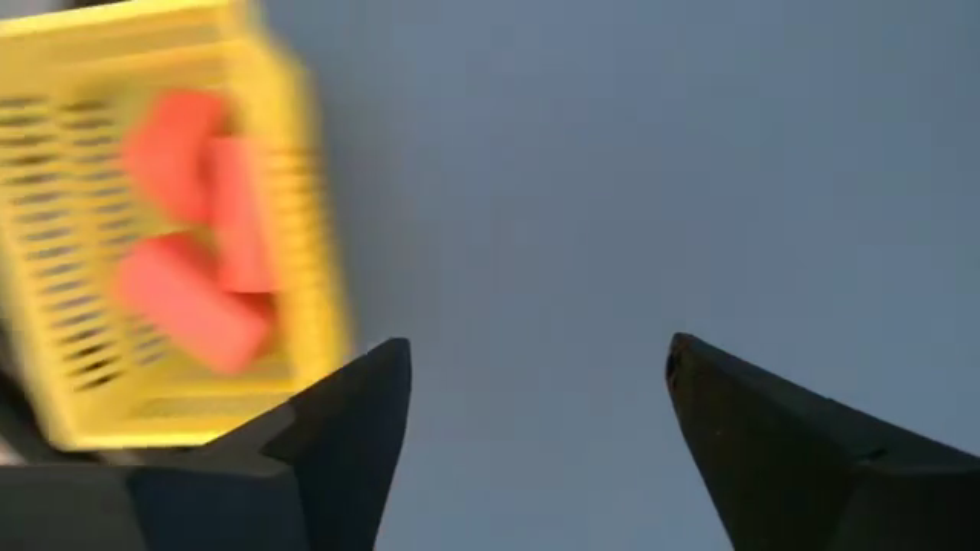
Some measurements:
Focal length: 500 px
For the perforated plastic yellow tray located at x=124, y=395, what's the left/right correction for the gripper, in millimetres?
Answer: The side-to-side move that centers the gripper on the perforated plastic yellow tray located at x=124, y=395 is 169 millimetres left.
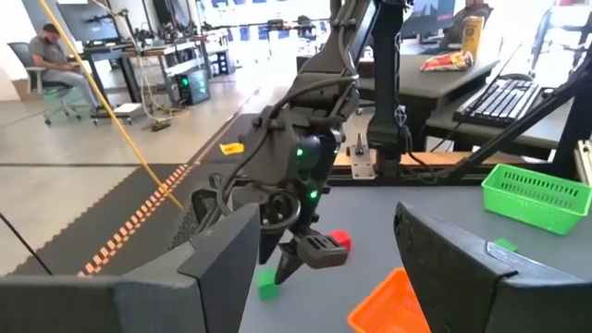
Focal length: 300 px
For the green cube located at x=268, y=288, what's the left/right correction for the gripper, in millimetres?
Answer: The side-to-side move that centers the gripper on the green cube located at x=268, y=288 is 54 millimetres left.
